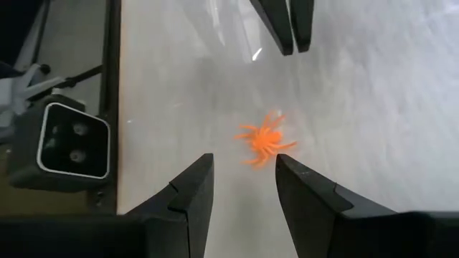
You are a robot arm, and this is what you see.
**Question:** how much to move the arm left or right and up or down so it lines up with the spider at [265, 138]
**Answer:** Right: 11 mm, then up: 3 mm.

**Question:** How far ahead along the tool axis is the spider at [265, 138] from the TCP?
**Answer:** 29 mm.

